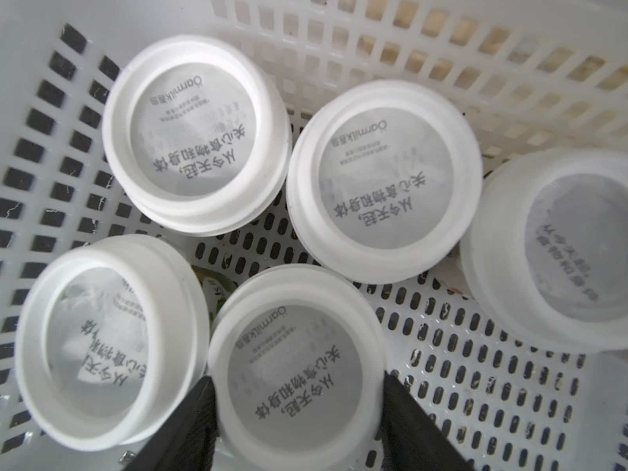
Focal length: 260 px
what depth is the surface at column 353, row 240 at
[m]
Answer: About 0.096 m.
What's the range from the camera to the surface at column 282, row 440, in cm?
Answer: It's roughly 8.1 cm from the lens.
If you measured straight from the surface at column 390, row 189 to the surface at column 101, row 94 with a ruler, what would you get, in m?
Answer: Roughly 0.127 m in a straight line.
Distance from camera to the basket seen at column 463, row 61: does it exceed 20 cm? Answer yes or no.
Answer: no
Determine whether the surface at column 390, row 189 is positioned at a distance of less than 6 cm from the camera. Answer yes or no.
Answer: no
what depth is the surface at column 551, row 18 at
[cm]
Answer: I'd say 9.0 cm.
